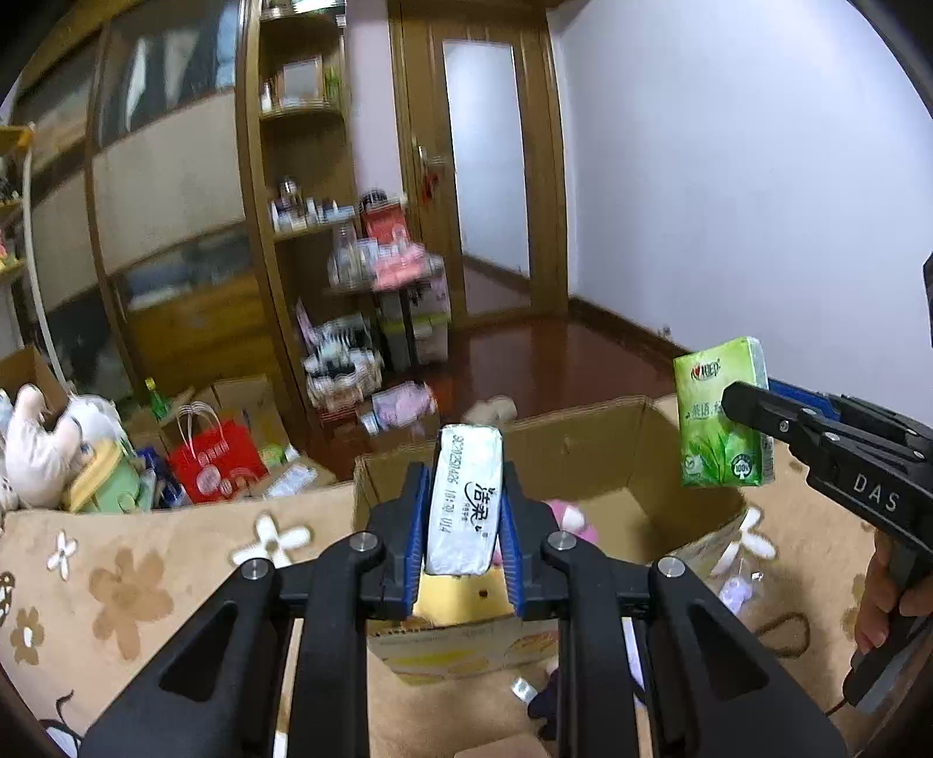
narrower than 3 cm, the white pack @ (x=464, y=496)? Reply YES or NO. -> YES
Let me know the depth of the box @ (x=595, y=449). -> around 29 cm
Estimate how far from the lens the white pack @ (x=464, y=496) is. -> around 9 cm
